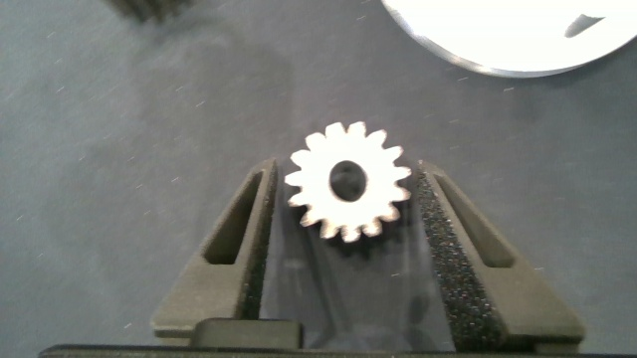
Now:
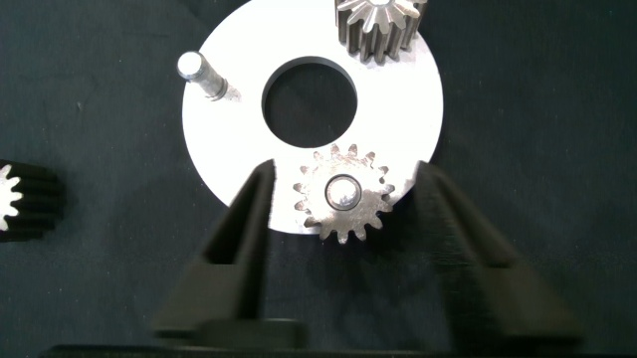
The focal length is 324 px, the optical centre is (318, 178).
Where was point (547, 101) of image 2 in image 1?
out of view
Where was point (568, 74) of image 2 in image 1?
out of view
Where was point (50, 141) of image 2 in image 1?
out of view
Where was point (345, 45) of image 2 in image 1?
out of view
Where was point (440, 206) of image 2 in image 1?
on the gripper
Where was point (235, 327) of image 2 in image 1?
on the gripper
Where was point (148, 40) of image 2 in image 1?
out of view
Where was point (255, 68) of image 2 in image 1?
out of view
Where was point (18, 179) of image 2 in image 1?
out of view
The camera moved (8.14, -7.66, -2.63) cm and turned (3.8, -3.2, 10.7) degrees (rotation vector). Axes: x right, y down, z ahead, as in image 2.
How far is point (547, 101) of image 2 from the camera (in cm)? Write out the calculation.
In image 1: out of view, so can't triangulate
Depth by eye: about 17.2 cm
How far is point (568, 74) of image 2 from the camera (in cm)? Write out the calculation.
In image 1: out of view, so can't triangulate
Depth by eye: about 17.3 cm
